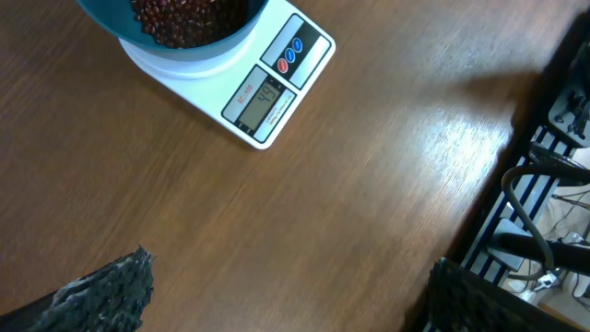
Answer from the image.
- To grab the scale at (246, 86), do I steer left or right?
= left
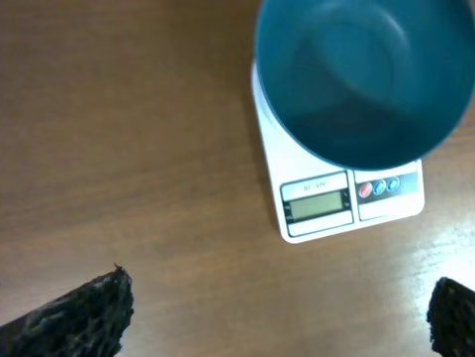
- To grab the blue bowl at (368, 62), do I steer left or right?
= right
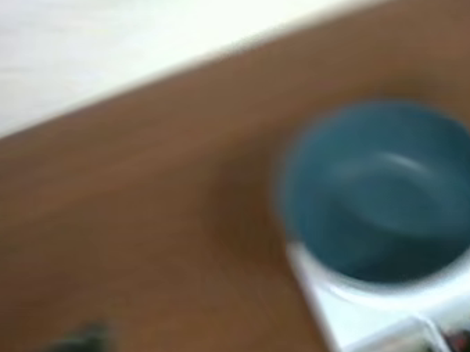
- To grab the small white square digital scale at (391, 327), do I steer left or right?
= right
